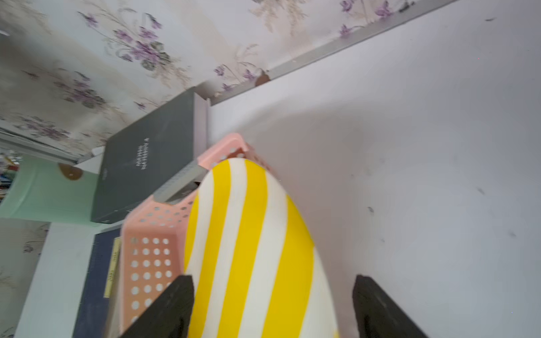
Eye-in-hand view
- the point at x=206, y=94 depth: 45.7 cm
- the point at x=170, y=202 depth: 30.3 cm
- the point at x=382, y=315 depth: 7.5 cm
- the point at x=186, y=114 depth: 37.9 cm
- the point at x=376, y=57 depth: 29.2 cm
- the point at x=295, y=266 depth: 15.6 cm
